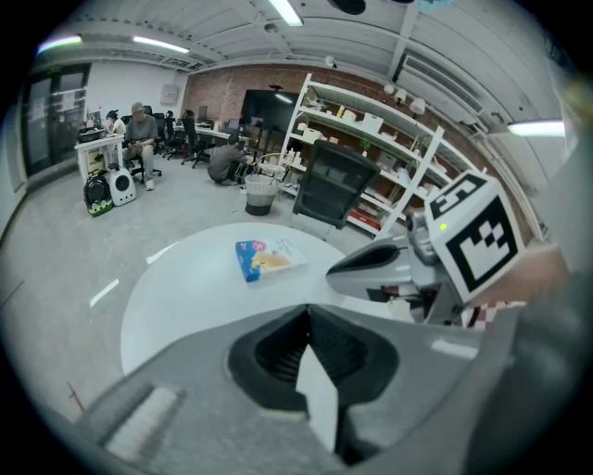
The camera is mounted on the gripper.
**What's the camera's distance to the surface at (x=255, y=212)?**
Approximately 1.586 meters

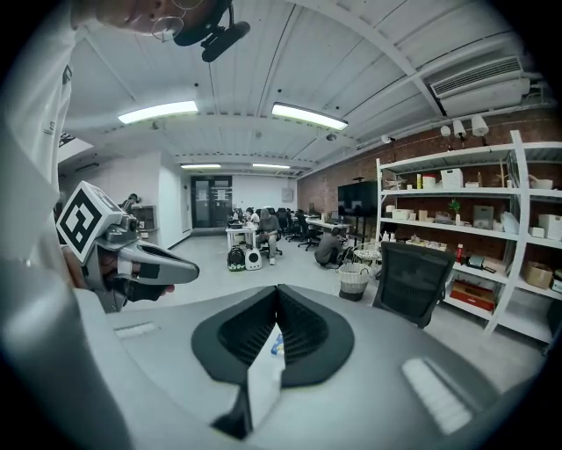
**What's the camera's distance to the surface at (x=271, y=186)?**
Approximately 5.149 meters

